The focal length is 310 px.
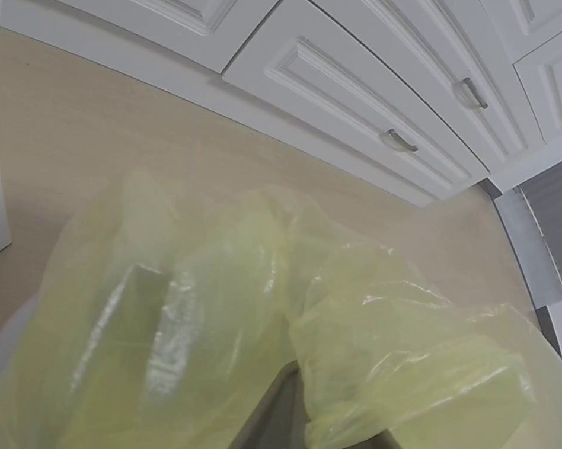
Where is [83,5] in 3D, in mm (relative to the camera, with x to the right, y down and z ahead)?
(-273, -287, 318)

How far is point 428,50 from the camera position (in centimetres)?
42.3

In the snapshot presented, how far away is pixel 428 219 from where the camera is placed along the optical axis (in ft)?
3.258

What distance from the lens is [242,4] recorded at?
0.353 metres

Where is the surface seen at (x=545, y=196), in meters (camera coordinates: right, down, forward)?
(4.876, -0.477, 4.457)

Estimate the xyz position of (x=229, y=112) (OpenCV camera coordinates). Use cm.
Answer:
(-9.7, -20.3, 54.2)

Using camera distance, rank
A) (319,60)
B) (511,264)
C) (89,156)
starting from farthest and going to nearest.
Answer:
(511,264) > (319,60) > (89,156)

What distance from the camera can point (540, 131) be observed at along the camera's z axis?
0.619 meters

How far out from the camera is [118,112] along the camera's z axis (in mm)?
412

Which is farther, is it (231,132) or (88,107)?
(231,132)

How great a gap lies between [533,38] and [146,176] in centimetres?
68.8

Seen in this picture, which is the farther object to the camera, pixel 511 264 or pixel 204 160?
pixel 511 264

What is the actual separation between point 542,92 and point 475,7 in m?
0.326

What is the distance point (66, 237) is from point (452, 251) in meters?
1.115

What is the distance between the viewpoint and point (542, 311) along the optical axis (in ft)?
5.392

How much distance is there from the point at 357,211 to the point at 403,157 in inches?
6.89

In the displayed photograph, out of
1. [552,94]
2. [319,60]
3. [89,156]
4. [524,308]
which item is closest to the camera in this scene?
[89,156]

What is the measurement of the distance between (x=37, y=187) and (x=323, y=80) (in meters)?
0.441

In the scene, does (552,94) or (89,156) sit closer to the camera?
(89,156)

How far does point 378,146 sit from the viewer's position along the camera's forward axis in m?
0.652

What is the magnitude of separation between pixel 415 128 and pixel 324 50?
290mm

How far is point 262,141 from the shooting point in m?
0.593

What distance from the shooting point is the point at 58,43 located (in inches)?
14.44
